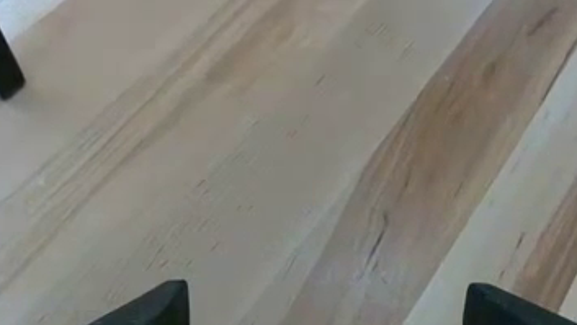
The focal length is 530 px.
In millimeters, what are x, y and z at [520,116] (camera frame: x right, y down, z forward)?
(97, -19, 224)

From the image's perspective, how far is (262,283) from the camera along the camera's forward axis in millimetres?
177

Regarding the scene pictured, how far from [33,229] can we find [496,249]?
164 mm

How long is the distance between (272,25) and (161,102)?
59 millimetres

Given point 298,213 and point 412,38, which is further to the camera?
point 412,38

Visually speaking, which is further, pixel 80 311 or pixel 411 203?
pixel 411 203

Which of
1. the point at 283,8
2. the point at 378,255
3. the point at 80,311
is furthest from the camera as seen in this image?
the point at 283,8

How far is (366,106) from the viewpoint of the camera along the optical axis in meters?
0.215

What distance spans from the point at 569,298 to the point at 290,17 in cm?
15.7

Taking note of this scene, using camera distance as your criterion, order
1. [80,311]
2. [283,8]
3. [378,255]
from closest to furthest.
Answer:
[80,311], [378,255], [283,8]

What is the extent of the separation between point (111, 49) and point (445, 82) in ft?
0.446

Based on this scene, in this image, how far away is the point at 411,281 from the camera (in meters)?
0.184

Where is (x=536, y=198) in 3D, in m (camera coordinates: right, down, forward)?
(0.098, 0.014, 0.207)

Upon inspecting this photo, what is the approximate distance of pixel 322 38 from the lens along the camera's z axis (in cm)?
22.8

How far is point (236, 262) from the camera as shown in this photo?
0.179m

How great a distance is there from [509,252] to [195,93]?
133mm

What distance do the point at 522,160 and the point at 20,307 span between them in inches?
7.55

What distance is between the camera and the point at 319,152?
7.99 inches

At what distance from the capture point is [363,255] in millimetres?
186

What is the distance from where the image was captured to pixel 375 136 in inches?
8.25

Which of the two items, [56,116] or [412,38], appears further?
[412,38]

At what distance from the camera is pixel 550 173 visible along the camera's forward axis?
0.698 ft

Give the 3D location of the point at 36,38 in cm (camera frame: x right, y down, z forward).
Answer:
(-9.7, -4.7, 20.8)
